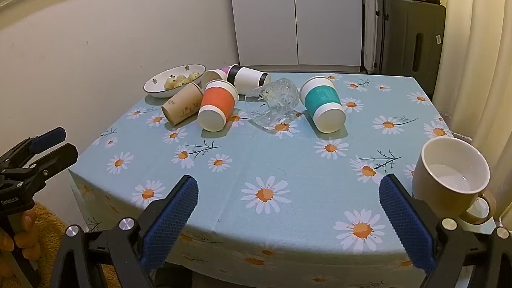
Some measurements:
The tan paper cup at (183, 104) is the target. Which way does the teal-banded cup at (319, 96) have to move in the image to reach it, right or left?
left
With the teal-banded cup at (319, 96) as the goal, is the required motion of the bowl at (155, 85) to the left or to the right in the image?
right
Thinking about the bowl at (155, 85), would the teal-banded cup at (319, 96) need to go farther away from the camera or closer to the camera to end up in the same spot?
farther
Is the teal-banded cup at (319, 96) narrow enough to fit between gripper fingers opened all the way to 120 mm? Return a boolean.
true
